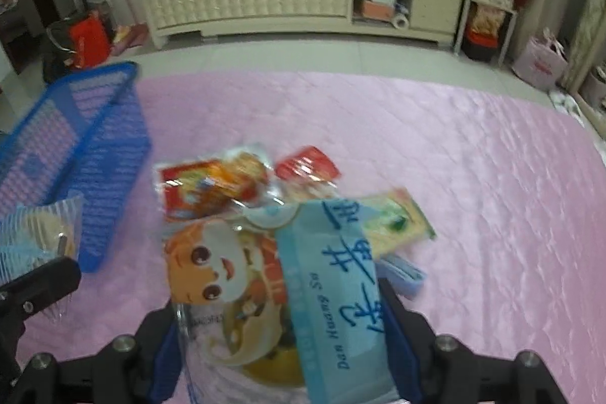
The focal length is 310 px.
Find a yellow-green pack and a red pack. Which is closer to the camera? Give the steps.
Yellow-green pack: pixel (399, 222), depth ~ 28.6 cm
Red pack: pixel (202, 187), depth ~ 31.5 cm
Comparison: 28.6 < 31.5
Closer: yellow-green pack
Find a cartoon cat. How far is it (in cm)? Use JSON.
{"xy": [232, 278], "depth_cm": 9.6}
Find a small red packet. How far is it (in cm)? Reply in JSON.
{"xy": [308, 164], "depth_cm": 36.7}
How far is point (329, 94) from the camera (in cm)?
46.0
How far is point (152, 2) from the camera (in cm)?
134.2
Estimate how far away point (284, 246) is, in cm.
10.2
